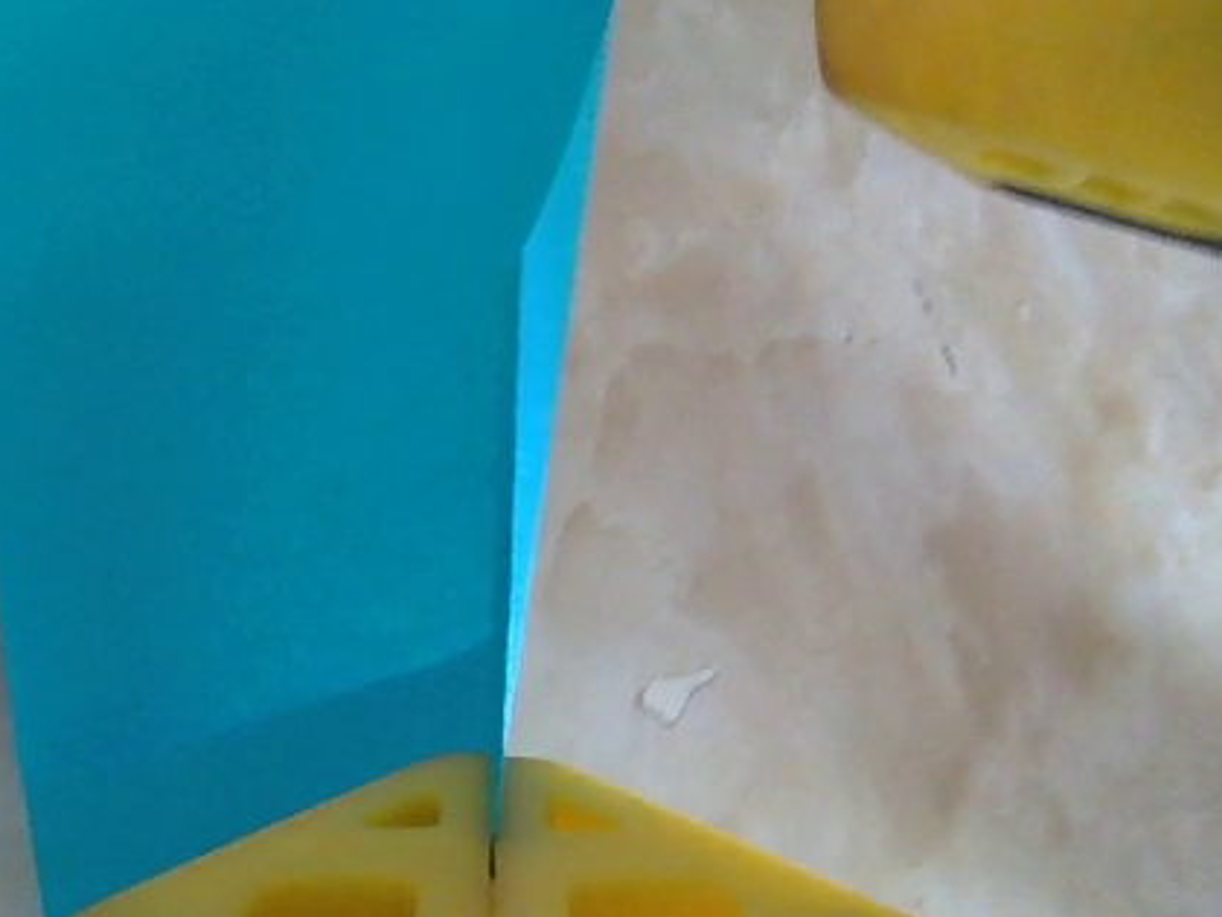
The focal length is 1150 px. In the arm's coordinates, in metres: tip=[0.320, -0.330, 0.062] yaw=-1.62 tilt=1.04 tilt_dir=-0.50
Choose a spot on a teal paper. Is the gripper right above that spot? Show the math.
Teal paper: at (242, 336)
Spot straight below the gripper: (251, 844)
Error right in the picture ≈ -0.010 m
Error up in the picture ≈ 0.059 m
Picture right, in the arm's axes = (cos(yaw), sin(yaw)) = (cos(-1.62), sin(-1.62)) = (-0.049, -0.999)
Picture up, in the arm's axes = (-sin(yaw), cos(yaw)) = (0.999, -0.049)
Move = error right · picture right + error up · picture up = -0.010 · (-0.049, -0.999) + 0.059 · (0.999, -0.049) = (0.059, 0.007) m
Target = tip + move = (0.320, -0.330) + (0.059, 0.007) = (0.379, -0.323) m
Length of the move = √(0.059² + 0.007²) = 0.059 m
Lined up (within 0.02 m)? 0.059 ≥ 0.02, so no
